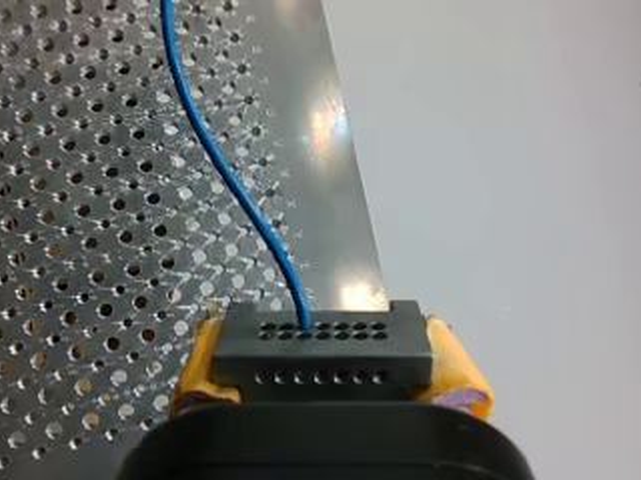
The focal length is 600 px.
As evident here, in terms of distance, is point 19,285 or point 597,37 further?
point 597,37

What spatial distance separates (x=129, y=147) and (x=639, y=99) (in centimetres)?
110.8

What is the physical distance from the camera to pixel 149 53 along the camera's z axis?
1.214ft

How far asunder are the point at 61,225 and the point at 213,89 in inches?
4.83

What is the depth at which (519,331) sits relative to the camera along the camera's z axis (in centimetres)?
106.5

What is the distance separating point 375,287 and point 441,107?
0.743 meters

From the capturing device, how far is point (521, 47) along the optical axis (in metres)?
1.107

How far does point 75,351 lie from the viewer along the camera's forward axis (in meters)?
0.347

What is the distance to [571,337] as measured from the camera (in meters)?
1.090

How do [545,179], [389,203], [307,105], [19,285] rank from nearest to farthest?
[19,285] < [307,105] < [389,203] < [545,179]

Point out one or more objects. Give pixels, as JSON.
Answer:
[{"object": "black connector", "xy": [321, 347]}]

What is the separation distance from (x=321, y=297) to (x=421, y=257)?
26.52 inches

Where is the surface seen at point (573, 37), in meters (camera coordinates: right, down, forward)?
(0.468, -0.376, 1.138)

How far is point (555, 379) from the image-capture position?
42.32 inches

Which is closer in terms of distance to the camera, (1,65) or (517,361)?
(1,65)

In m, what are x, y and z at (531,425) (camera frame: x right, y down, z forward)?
(0.370, 0.325, 1.056)

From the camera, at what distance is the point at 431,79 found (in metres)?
1.062

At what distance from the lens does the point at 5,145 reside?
13.67 inches
